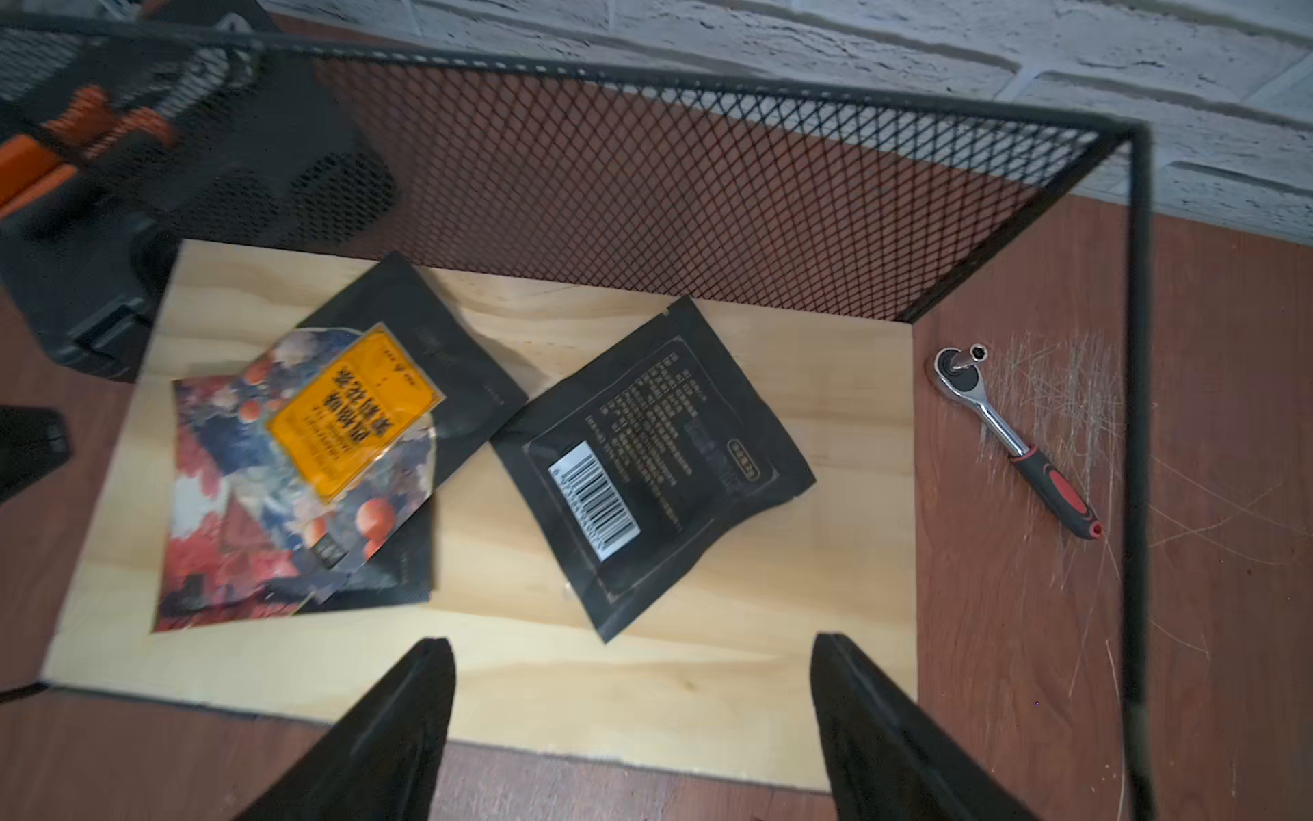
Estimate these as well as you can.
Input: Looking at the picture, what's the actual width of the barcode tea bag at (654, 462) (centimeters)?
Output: The barcode tea bag at (654, 462): about 8.9 centimeters.
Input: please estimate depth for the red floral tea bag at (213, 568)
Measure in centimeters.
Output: It's roughly 15.3 centimeters from the lens.
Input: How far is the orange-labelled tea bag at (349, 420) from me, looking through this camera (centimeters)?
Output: 15.8 centimeters from the camera.
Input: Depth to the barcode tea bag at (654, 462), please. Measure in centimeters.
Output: Approximately 16.1 centimeters.
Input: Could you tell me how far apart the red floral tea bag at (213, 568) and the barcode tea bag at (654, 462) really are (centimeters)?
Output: It's about 15.1 centimeters.
